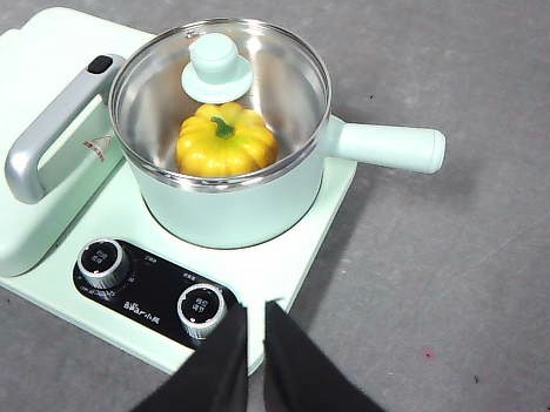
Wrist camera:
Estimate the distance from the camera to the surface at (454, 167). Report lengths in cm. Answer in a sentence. From the viewpoint of this photo, the surface at (454, 167) is 51.1 centimetres away.
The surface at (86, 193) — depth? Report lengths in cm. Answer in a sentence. The surface at (86, 193) lies at roughly 42.2 centimetres from the camera.
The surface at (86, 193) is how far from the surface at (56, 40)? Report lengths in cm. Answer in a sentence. The real-world distance between the surface at (56, 40) and the surface at (86, 193) is approximately 16.6 centimetres.
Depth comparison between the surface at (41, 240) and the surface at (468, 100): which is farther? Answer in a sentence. Out of the surface at (41, 240) and the surface at (468, 100), the one further from the camera is the surface at (468, 100).
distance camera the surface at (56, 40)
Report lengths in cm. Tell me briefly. The surface at (56, 40) sits 48.6 centimetres from the camera.
